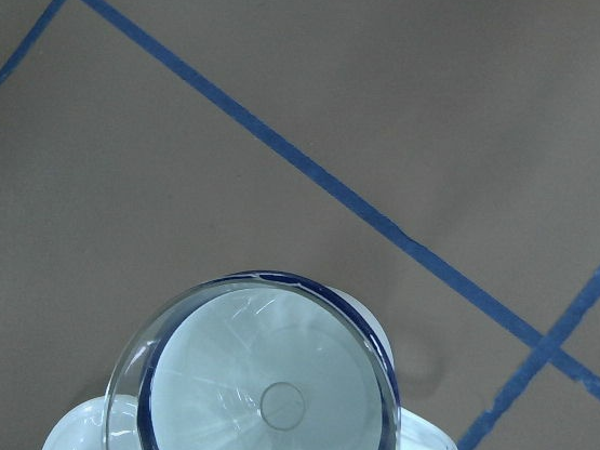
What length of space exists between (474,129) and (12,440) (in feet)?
1.188

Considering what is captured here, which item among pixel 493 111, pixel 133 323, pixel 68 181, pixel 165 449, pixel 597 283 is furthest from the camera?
pixel 68 181

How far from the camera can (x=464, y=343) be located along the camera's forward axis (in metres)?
0.280

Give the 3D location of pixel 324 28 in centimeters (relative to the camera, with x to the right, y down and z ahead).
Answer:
(1.6, -12.5, 31.9)

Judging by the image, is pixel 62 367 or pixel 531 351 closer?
pixel 531 351

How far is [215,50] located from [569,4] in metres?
0.217

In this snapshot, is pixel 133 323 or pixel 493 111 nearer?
pixel 493 111

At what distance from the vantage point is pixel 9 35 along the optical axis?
378 millimetres

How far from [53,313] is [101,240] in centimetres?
6.0

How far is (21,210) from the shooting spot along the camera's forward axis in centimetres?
35.9

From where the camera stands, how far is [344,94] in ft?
1.023

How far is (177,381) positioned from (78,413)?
0.118 meters

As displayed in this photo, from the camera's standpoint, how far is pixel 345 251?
0.989 ft

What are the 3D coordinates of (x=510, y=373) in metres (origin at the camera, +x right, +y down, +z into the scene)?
(0.116, 0.082, 0.273)

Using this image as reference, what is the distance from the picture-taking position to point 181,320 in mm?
224

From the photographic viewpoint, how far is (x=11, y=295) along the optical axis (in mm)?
354

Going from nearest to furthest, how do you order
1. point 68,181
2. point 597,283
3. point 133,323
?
point 597,283 → point 133,323 → point 68,181

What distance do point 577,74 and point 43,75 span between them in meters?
0.353

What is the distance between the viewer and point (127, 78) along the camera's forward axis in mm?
349

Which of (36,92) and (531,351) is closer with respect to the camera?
(531,351)

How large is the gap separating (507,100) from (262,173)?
0.153 metres

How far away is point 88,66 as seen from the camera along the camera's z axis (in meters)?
0.358

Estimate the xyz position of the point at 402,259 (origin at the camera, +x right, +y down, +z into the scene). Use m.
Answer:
(0.060, 0.020, 0.293)
